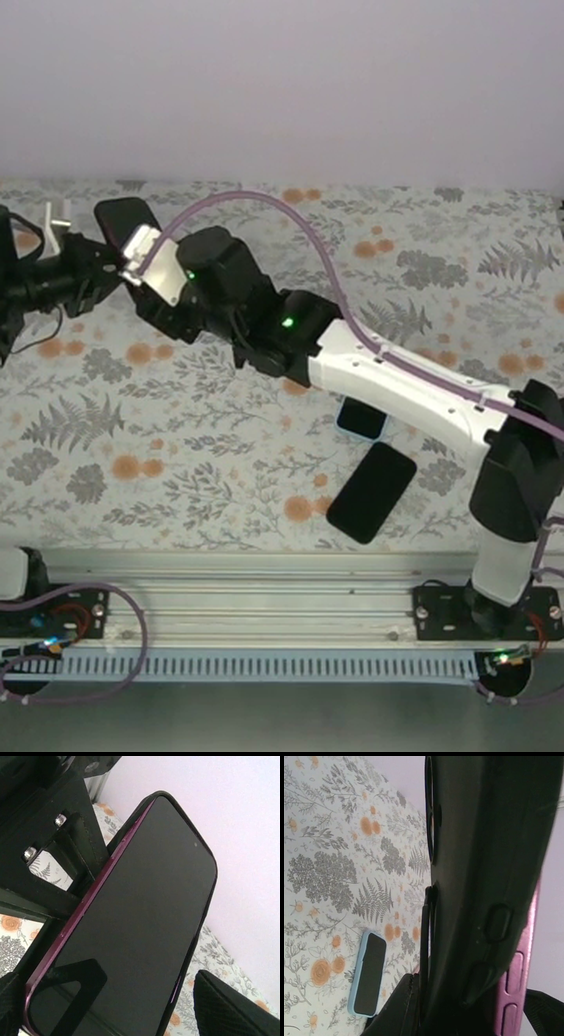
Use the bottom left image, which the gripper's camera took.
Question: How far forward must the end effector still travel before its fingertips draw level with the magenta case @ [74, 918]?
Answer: 0.014m

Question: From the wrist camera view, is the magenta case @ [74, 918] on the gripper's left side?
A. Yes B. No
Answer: A. Yes

